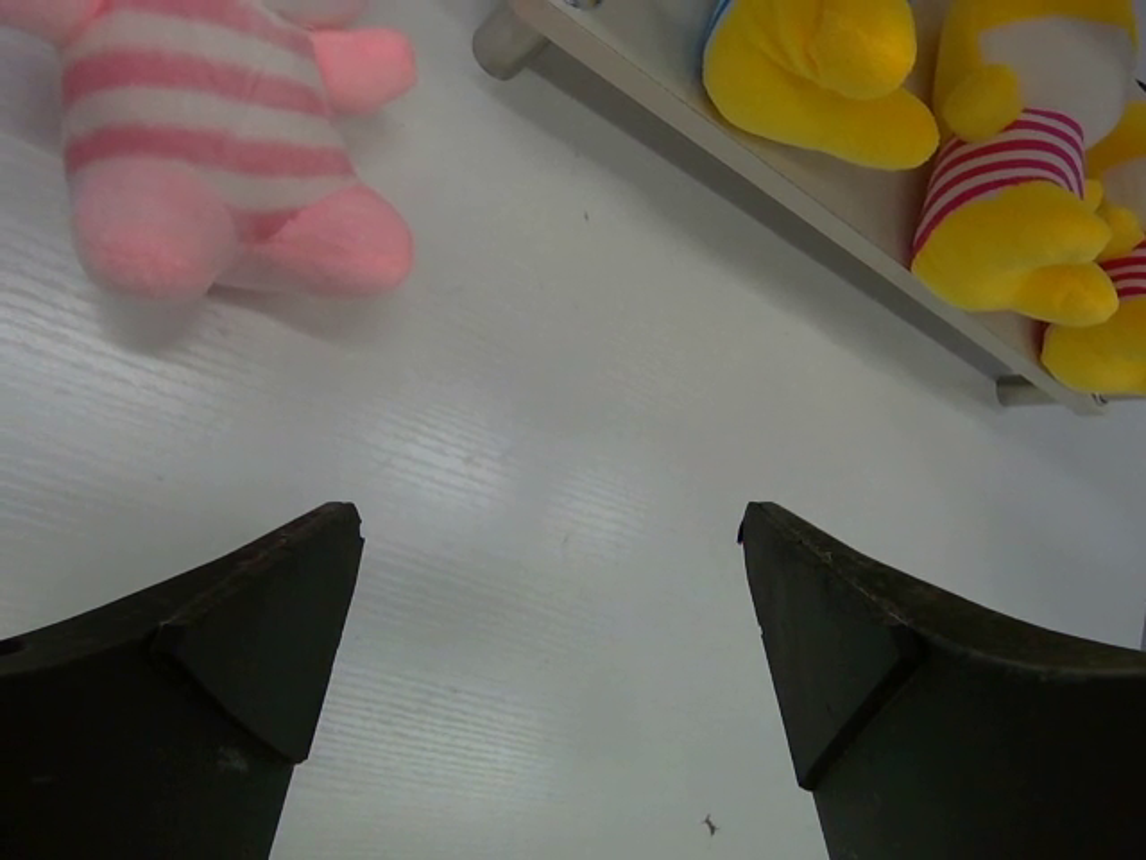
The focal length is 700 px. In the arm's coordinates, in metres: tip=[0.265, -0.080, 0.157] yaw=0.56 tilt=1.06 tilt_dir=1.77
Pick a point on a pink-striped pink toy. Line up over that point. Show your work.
Pink-striped pink toy: pixel (212, 174)
Going straight down, the gripper lands at: (359, 504)
Error right in the image: about -0.061 m
Error up in the image: about 0.091 m
Image right, in the arm's axes = (cos(yaw), sin(yaw)) = (cos(0.56), sin(0.56)) = (0.847, 0.531)
Image up, in the arm's axes = (-sin(yaw), cos(yaw)) = (-0.531, 0.847)
Move = error right * image right + error up * image up = -0.061 * (0.847, 0.531) + 0.091 * (-0.531, 0.847) = (-0.100, 0.045) m
New position = tip + move = (0.265, -0.080) + (-0.100, 0.045) = (0.165, -0.035) m
Length of the move = sqrt((-0.100)^2 + 0.045^2) = 0.110 m
Lined up before the move (within 0.02 m)? 0.110 >= 0.02, so no
